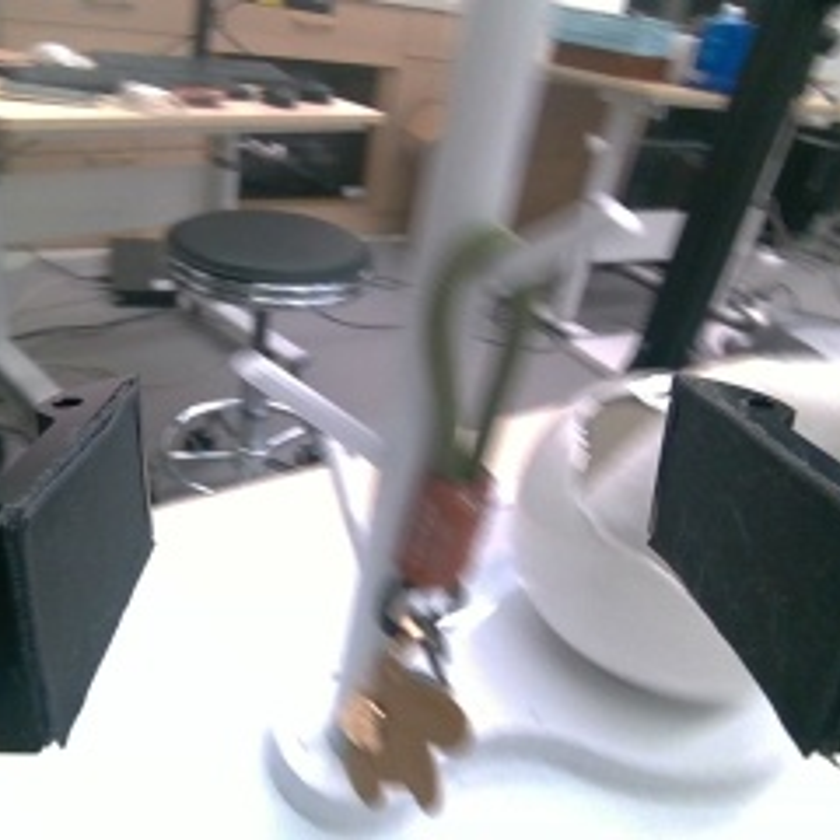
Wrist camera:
width (the orange tag @ (446, 516)) ... 1.8 cm.
distance from camera to the orange tag @ (446, 516) ... 20.1 cm.
